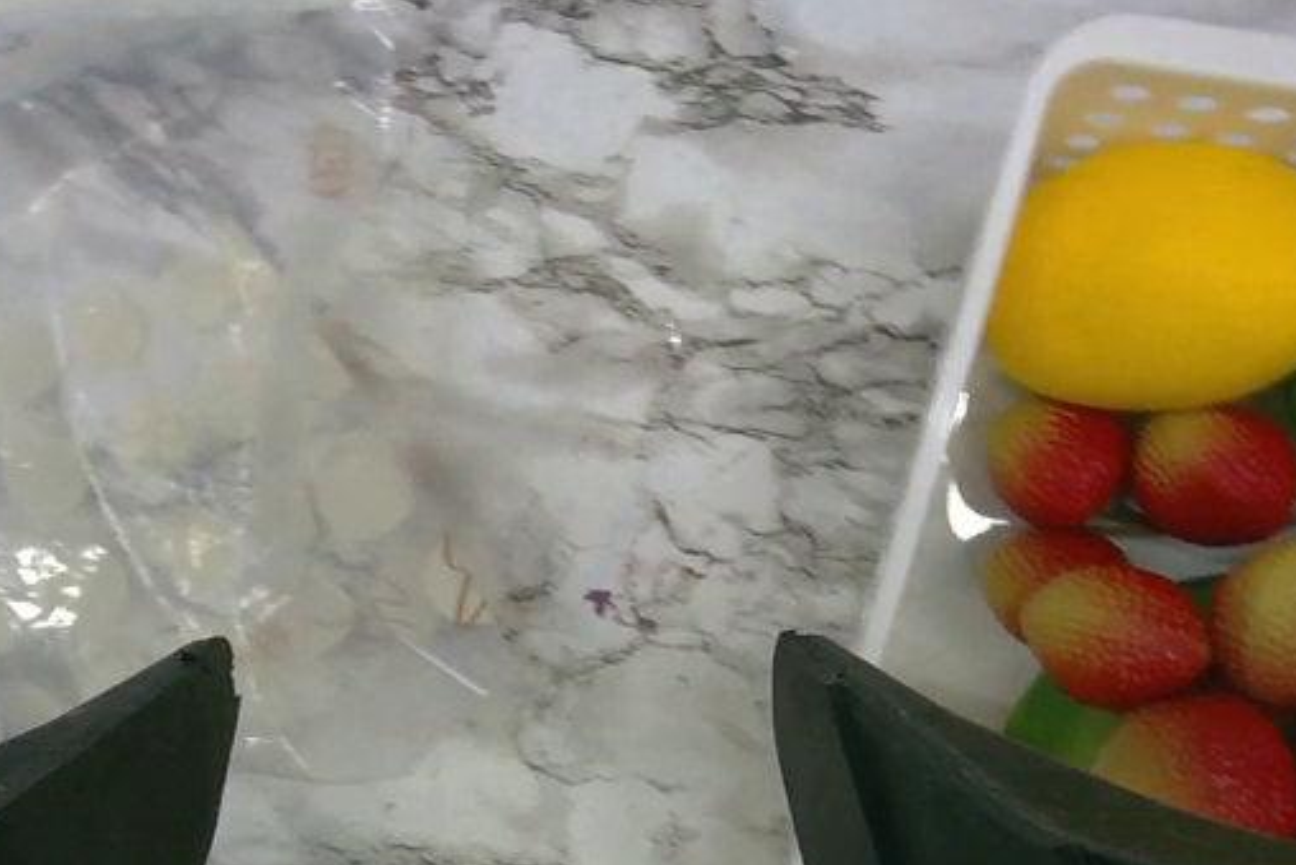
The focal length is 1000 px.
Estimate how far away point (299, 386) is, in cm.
34.7
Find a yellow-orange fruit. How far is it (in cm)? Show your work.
Pixel: (1164, 269)
Edge pixels: (1169, 141), (1169, 409)
Size in the image = 409 - 141 = 268 px
Actual size: about 6.3 cm
Distance from the camera = focal length * actual size / size in the image = 1000 * 6.3 / 268 = 23.5 cm
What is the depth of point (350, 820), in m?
0.356
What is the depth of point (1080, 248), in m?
0.232
